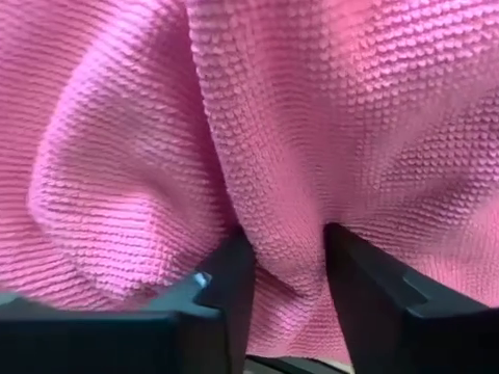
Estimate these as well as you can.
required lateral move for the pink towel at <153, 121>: left
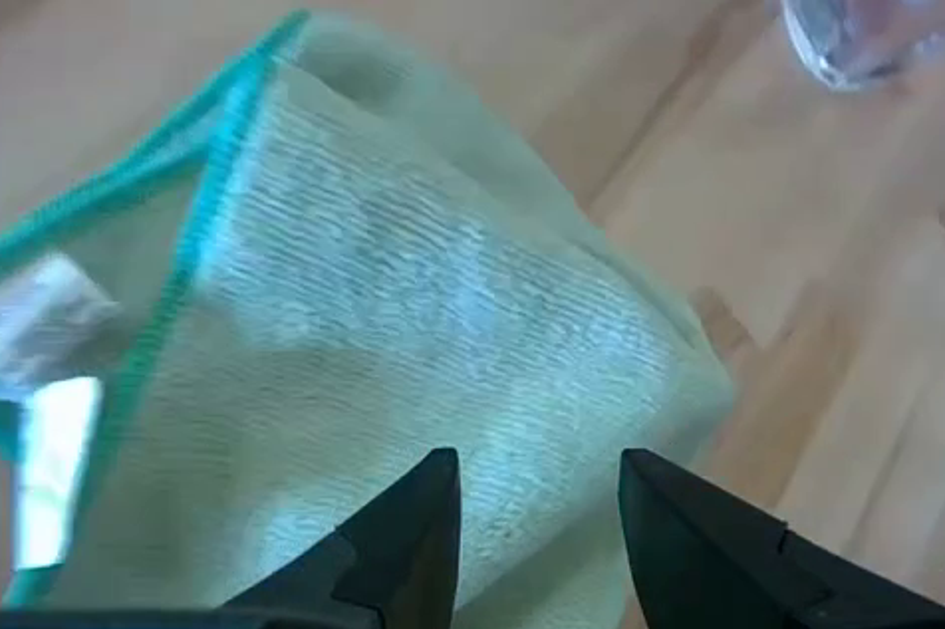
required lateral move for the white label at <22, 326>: left
